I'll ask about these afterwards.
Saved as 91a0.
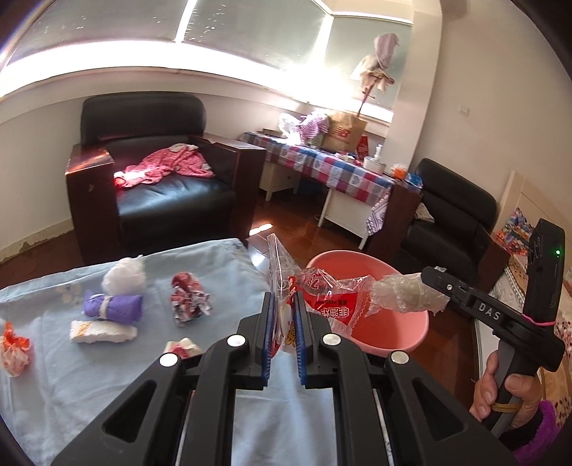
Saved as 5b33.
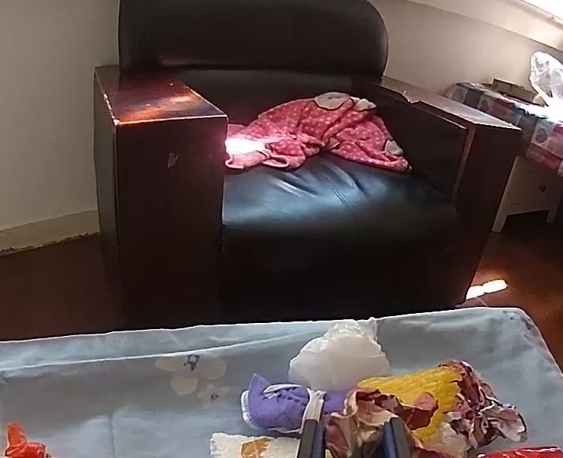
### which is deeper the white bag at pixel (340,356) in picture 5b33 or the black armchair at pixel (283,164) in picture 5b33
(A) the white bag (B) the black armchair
B

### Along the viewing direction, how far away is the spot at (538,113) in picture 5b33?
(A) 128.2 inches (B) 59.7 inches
B

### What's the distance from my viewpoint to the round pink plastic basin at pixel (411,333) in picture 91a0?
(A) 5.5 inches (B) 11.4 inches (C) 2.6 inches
B

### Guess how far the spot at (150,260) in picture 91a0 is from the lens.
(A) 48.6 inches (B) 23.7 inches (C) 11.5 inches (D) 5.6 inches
C

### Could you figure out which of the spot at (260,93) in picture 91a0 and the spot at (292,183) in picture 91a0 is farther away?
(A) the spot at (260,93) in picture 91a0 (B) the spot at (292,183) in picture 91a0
B

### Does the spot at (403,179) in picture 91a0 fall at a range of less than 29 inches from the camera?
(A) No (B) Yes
A

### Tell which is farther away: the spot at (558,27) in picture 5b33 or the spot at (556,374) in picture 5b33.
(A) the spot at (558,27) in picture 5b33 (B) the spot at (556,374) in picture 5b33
A

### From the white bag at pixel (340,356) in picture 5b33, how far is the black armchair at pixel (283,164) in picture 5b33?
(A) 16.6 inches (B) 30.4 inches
B

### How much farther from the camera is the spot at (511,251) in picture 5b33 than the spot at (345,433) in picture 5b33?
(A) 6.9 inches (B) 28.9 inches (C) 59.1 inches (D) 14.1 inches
C

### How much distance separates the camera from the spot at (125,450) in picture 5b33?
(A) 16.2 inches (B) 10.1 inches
B

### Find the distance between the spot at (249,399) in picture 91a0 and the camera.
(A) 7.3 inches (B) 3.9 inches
A

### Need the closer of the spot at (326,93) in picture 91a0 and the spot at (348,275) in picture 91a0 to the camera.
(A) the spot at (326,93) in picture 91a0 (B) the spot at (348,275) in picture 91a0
B

